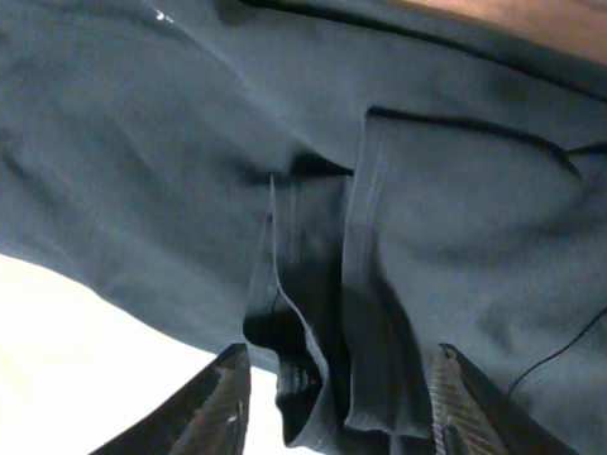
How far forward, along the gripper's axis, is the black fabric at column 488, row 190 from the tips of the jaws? The black fabric at column 488, row 190: 0.083 meters.
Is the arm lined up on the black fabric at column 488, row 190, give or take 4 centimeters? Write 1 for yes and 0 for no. 0
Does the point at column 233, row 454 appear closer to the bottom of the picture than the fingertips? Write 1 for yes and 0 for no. 1.
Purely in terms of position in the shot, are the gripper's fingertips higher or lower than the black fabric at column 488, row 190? The gripper's fingertips are lower in the shot.
